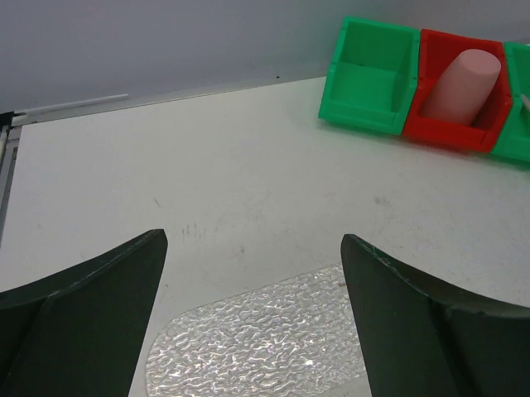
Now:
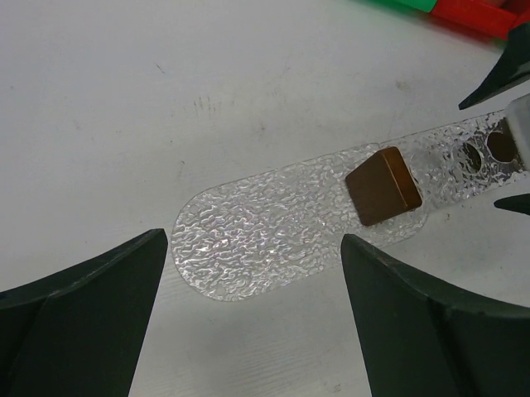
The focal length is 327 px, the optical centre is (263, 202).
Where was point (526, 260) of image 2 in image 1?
out of view
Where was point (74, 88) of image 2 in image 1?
[85, 223]
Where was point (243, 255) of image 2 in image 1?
[213, 381]
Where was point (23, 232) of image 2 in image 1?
hidden
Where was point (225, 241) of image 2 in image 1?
[198, 365]
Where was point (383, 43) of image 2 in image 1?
[359, 164]
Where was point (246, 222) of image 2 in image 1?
[220, 345]
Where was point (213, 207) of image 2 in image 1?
[189, 329]
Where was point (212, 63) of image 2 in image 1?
[201, 195]
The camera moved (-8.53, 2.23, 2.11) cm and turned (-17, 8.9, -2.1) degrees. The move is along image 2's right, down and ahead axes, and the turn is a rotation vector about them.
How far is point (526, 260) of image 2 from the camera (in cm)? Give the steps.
In image 1: out of view, so can't triangulate
Depth ~ 37.6 cm
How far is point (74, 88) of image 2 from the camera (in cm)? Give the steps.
In image 1: (85, 223)
Lens distortion: small
Corrected for the turn = (85, 223) rotated by (17, -8.9, 2.1) degrees = (6, 113)
Shift in x = 6 - 74 = -68 px
Pixels from centre = 6 - 263 = -257 px
Depth = (focal length * move right - pixels from centre * move ahead) / shift = (327 * (-8.53) - (-257) * 2.11) / (-68) = (-2789.31 - (-542.27)) / (-68) = -2247.04 / (-68) = 33.0 cm
